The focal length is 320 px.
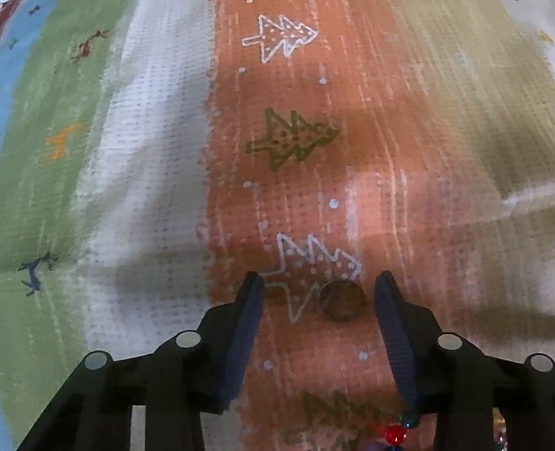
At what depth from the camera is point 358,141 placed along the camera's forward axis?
13.8cm

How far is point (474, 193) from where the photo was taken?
0.125 m

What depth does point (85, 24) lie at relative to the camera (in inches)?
7.37

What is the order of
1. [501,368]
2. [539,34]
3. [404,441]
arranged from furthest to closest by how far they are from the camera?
1. [539,34]
2. [404,441]
3. [501,368]

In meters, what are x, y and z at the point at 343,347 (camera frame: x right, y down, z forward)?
(0.025, 0.050, 0.121)

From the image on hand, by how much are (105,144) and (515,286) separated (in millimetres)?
218

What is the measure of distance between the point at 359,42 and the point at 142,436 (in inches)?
9.04

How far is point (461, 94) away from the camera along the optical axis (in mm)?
138

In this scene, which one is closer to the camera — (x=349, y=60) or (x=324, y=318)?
(x=324, y=318)

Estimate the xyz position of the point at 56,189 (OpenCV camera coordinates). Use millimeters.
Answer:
(-128, -17, 151)

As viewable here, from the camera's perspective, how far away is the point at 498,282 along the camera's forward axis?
0.386ft

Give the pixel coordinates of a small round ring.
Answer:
(342, 300)

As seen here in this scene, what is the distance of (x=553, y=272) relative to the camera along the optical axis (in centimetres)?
11.2

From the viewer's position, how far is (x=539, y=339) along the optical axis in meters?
0.108

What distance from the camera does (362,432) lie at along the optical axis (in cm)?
11.1

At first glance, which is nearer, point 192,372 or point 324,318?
point 192,372

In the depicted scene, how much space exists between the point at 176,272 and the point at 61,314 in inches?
2.88

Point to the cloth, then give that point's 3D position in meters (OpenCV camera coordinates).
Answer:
(417,68), at (0.074, -0.084, 0.145)

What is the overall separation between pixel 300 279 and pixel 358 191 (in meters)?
0.045
